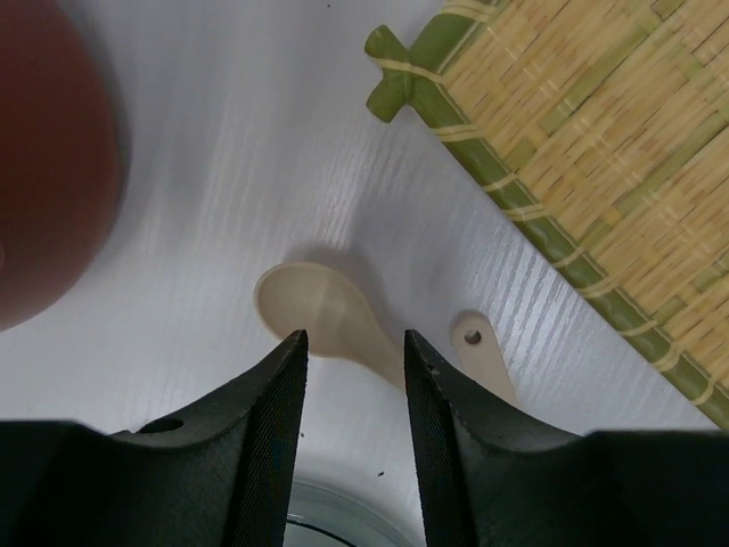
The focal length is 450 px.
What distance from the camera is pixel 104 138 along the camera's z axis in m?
0.145

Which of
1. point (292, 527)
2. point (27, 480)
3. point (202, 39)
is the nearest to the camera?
point (27, 480)

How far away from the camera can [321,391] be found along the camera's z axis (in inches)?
6.88

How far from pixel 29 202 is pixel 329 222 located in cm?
8.6

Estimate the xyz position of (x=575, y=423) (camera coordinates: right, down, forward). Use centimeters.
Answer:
(7.7, 5.3, 16.1)

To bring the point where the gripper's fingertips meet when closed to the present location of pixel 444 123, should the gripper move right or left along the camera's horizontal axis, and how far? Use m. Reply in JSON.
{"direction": "right", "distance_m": 0.026}

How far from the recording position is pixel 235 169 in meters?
0.158

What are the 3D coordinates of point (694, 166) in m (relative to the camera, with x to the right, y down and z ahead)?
(0.097, -0.032, 0.130)

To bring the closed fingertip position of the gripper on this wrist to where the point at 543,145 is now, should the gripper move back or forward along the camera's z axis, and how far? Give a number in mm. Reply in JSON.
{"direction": "back", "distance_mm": 19}

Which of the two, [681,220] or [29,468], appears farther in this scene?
[681,220]

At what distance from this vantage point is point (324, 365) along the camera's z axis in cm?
17.2

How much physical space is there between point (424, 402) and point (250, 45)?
126 mm

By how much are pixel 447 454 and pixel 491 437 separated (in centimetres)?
1.1

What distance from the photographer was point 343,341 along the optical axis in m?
0.161

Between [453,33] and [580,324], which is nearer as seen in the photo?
[453,33]

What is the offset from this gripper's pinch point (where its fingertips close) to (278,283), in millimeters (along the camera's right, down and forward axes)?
(-26, -18, 4)

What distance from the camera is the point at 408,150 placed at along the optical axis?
5.80 inches

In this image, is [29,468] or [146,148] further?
[146,148]

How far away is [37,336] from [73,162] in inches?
4.02

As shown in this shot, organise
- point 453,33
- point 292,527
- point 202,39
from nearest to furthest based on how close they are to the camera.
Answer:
point 453,33
point 202,39
point 292,527

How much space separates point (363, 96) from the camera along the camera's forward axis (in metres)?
0.145

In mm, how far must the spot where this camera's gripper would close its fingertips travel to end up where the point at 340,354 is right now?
17

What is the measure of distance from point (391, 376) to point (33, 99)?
0.446 feet

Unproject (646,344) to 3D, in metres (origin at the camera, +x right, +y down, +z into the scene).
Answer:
(0.089, 0.021, 0.139)

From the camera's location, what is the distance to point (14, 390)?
0.201m

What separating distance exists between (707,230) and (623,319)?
36mm

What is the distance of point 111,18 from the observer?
152 millimetres
